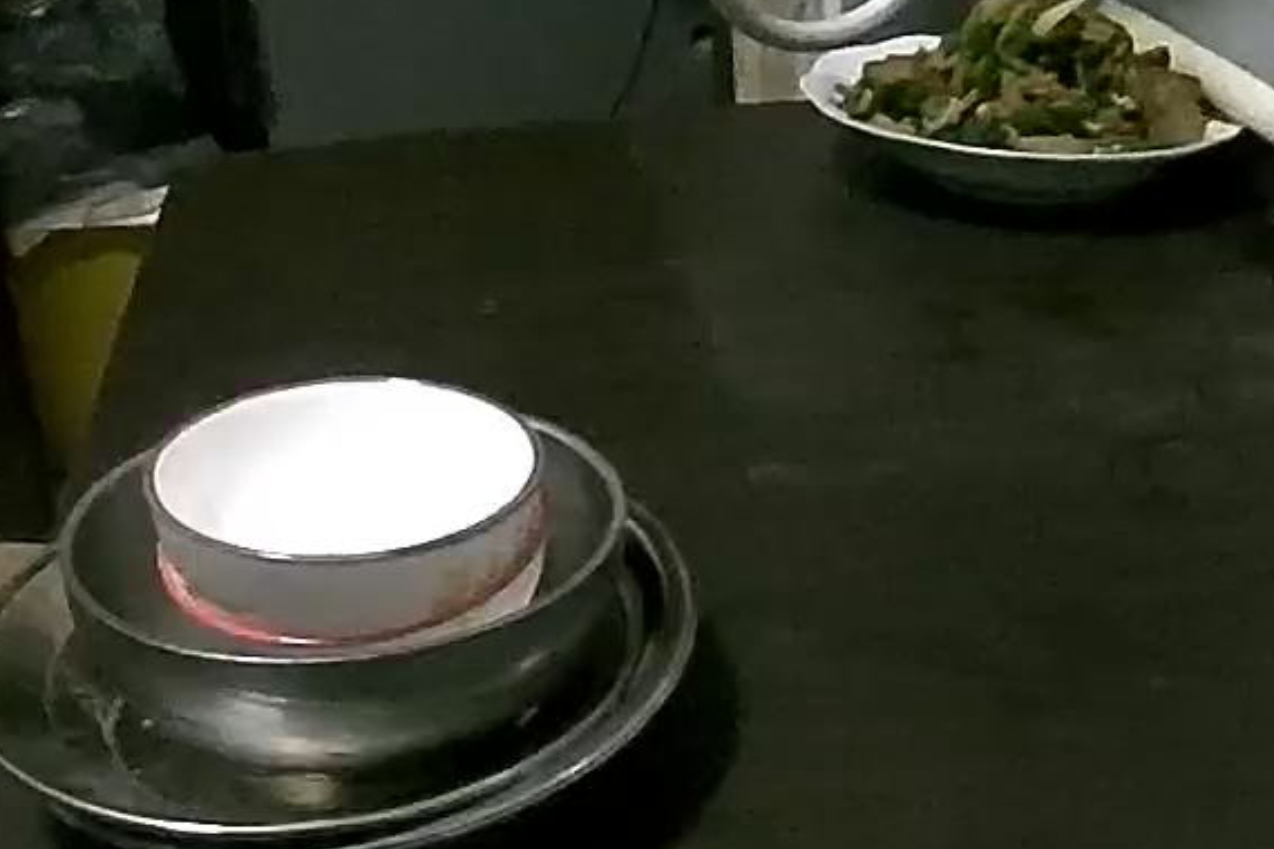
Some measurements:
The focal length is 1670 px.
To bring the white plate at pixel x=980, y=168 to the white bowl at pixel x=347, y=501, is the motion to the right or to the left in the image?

left

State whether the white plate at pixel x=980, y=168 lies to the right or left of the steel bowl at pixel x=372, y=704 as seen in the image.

right

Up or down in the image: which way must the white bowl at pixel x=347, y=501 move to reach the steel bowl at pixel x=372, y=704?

down

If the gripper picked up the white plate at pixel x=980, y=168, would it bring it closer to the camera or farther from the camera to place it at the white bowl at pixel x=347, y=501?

closer

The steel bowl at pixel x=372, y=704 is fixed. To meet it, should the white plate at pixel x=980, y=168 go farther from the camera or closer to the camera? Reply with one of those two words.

closer

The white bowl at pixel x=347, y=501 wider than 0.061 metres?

yes

